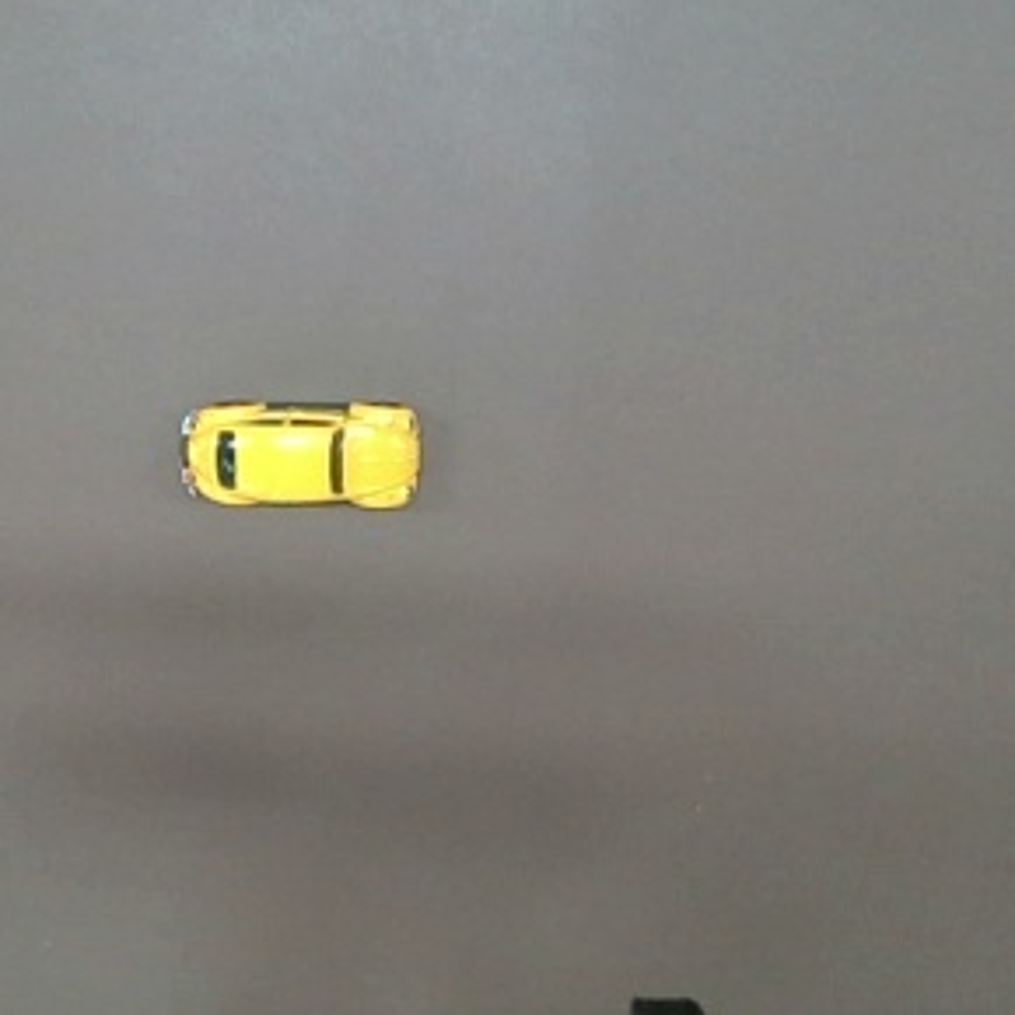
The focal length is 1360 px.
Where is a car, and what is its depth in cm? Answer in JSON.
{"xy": [250, 449], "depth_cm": 60.6}
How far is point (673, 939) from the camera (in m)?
0.68
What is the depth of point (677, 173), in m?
0.61
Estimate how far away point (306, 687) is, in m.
0.66
